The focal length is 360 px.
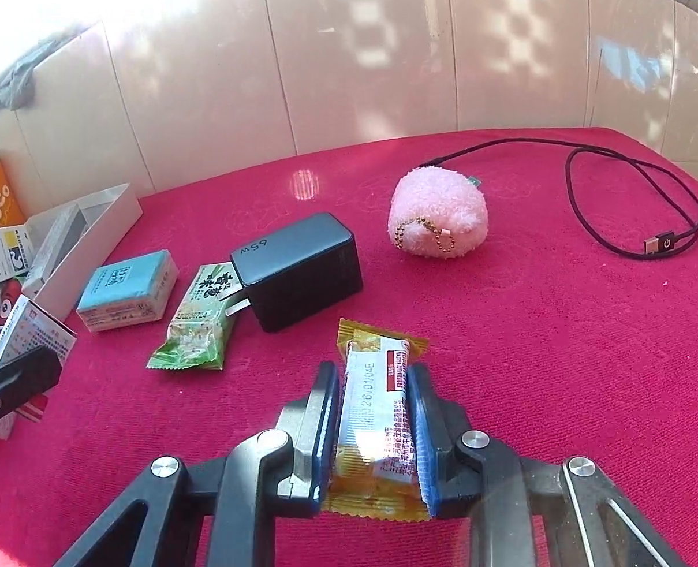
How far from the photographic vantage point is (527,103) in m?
0.368

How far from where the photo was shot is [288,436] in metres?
0.081

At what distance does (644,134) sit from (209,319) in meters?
0.629

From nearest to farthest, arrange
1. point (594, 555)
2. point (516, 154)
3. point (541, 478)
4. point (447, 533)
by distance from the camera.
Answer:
1. point (594, 555)
2. point (541, 478)
3. point (447, 533)
4. point (516, 154)

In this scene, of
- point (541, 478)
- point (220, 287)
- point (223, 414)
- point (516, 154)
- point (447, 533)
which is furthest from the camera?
point (516, 154)

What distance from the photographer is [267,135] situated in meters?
0.386

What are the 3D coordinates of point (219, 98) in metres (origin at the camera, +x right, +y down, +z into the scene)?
(-0.151, -0.211, 0.350)

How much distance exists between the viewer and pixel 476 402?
0.145m

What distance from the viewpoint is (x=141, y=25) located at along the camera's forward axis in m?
0.274

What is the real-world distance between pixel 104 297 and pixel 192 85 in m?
0.267

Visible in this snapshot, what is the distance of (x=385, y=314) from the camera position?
19.4 centimetres

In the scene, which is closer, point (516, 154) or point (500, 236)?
point (500, 236)

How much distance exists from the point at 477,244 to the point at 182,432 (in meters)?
0.197

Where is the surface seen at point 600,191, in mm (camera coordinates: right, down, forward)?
(224, -84, 254)

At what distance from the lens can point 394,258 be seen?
0.751 feet

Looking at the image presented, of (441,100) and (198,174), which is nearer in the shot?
(441,100)

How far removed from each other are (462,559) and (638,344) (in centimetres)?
14.1

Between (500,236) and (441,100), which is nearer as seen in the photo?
(500,236)

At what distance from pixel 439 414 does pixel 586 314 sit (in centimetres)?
13.2

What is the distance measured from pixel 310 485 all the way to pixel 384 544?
2.66 inches

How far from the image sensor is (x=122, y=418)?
16.5 centimetres

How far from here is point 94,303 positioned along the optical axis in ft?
0.677

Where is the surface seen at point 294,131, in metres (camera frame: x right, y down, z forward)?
(-0.065, -0.176, 0.386)
